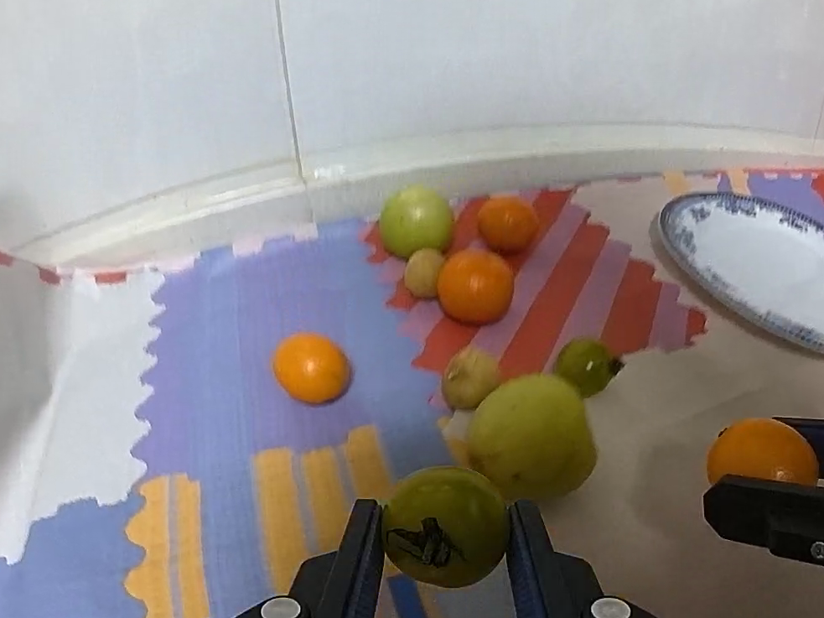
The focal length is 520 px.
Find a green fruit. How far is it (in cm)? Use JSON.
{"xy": [443, 519], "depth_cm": 10.7}
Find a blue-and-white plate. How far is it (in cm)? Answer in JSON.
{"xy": [787, 273], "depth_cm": 32.1}
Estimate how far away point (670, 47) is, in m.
0.340
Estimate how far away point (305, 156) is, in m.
0.327
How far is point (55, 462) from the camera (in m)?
0.216
